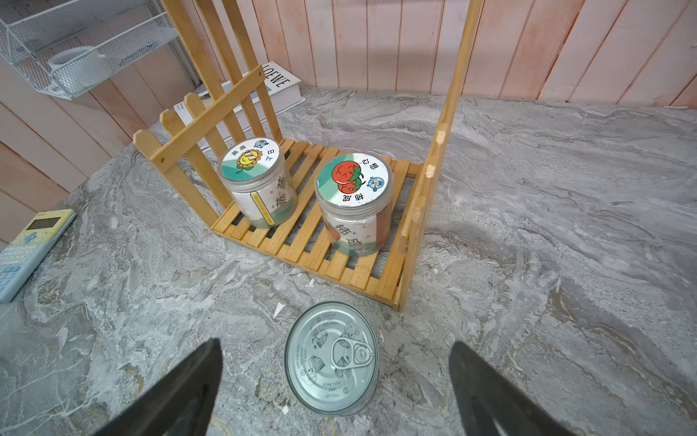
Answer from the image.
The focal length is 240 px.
**Question:** Determine the physical width of the tomato jar at 354,180. Report lengths in cm. Roughly is fine. Return JSON.
**Answer:** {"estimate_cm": 7}

**Question:** How much distance separates the camera from the white LOEWE book at 281,82? Report lengths in cm. Roughly is fine. Return JSON.
**Answer:** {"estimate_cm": 56}

**Question:** Estimate depth: the tomato jar at 354,180. Report lengths in cm. Roughly is fine. Return JSON.
**Answer:** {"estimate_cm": 26}

